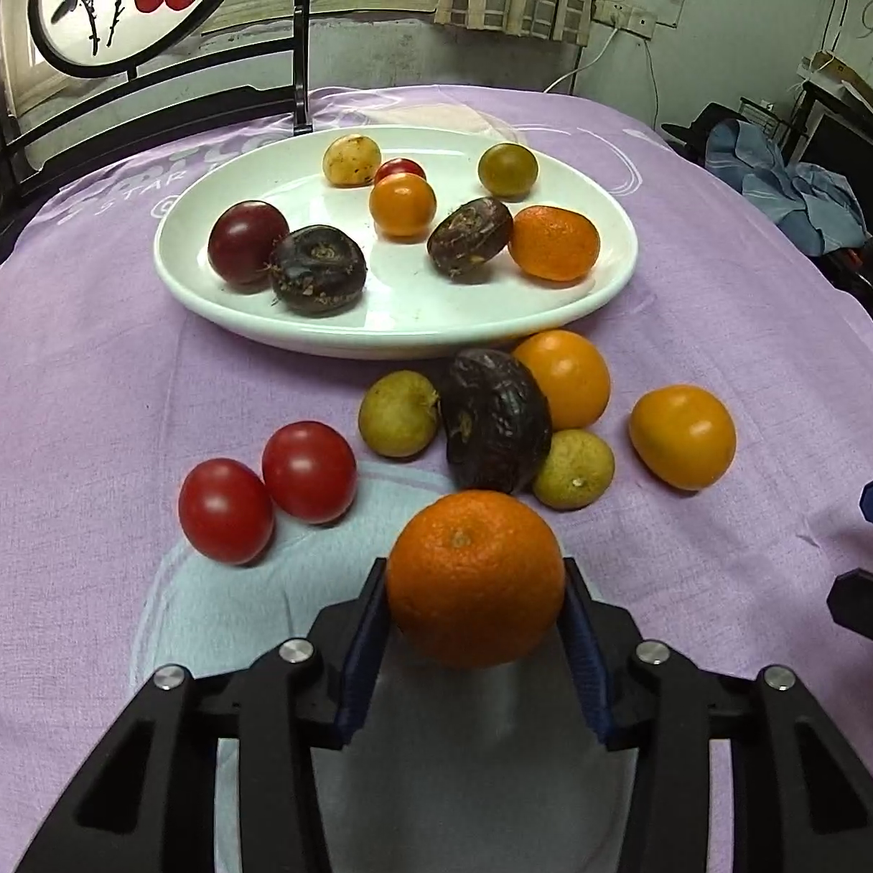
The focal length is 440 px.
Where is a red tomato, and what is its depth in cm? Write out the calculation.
Position in the image: (306, 461)
Endpoints: (309, 421), (309, 522)
Span in pixels = 522 - 421 = 101 px
True span: about 2.9 cm
Depth = focal length * true span / span in pixels = 440 * 2.9 / 101 = 12.6 cm
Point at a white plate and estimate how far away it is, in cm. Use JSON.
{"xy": [410, 312], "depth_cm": 17.8}
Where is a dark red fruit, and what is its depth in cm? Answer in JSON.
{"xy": [243, 237], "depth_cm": 15.1}
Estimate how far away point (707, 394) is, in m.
0.14
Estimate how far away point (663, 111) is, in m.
0.89
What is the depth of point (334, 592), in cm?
12.0
